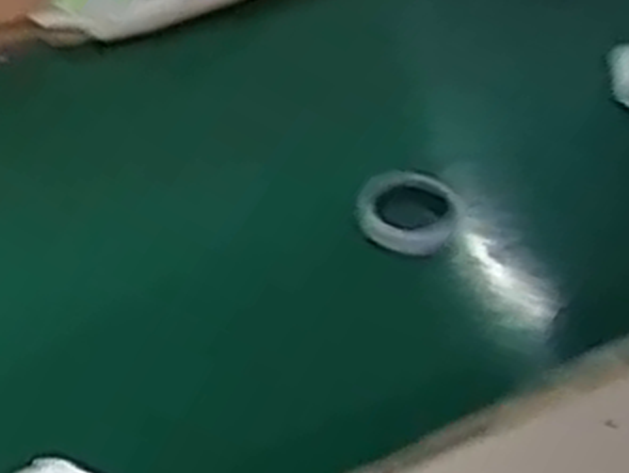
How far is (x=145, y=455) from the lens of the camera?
803 mm

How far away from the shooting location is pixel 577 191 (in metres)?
0.910

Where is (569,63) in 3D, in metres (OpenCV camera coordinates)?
(0.191, -0.130, 0.988)

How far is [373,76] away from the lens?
37.46 inches

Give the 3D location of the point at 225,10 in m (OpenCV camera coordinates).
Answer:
(-0.063, -0.159, 0.914)

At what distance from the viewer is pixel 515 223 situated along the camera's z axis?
920 mm

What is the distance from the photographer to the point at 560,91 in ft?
3.276

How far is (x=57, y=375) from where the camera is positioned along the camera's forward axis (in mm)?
788

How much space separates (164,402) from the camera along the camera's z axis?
2.625 ft

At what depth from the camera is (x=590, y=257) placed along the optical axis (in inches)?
36.59

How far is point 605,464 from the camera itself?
0.624 meters

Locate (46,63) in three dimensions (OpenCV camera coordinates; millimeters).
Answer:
(-177, -114, 854)
